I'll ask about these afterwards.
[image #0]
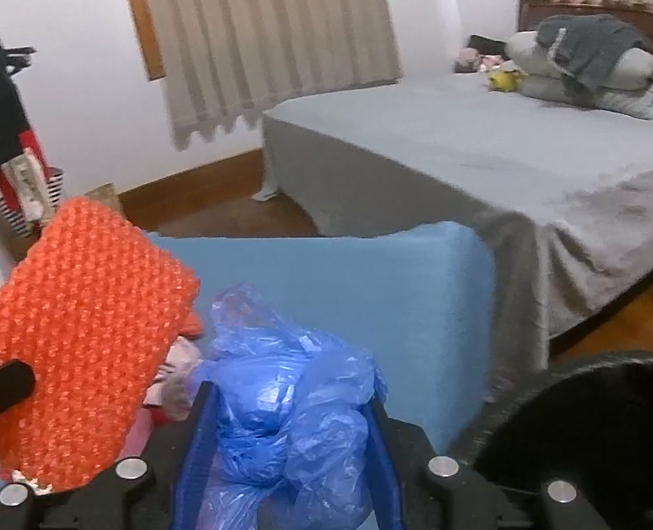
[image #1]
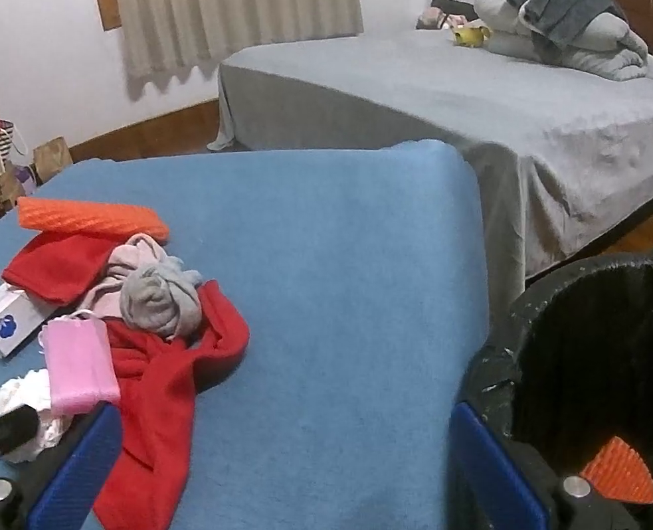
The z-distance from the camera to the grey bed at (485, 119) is 0.72 m.
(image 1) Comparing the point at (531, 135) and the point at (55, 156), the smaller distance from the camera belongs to the point at (531, 135).
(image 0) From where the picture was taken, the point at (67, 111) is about 1.98 m away.
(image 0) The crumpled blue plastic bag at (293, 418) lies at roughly 0.10 m from the camera.
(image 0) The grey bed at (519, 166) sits 0.79 m from the camera.
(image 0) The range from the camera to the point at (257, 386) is 0.11 m.
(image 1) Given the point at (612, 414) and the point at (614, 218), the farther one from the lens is the point at (614, 218).
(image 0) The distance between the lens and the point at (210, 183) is 2.54 m.
